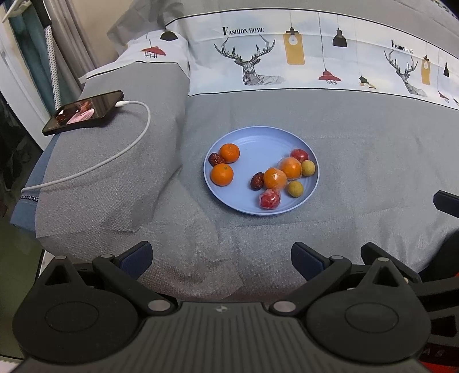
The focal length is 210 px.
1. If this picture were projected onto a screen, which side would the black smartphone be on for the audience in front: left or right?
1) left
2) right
1
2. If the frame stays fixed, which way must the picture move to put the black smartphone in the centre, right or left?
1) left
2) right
2
